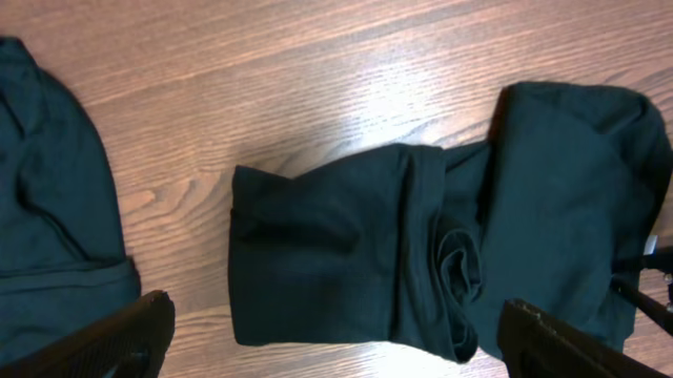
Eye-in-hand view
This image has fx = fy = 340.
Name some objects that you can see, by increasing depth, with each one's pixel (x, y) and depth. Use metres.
dark green folded cloth: [425, 248]; 0.274 m
dark green folded cloth: [64, 267]; 0.299 m

